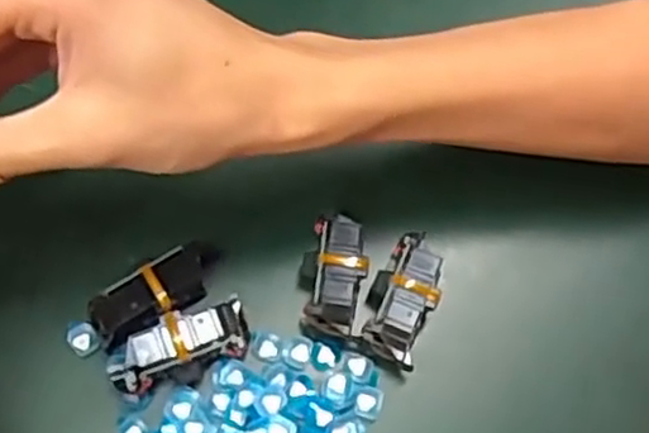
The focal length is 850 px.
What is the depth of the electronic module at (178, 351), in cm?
32.5
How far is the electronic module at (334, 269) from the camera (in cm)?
33.9
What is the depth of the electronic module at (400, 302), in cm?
34.0
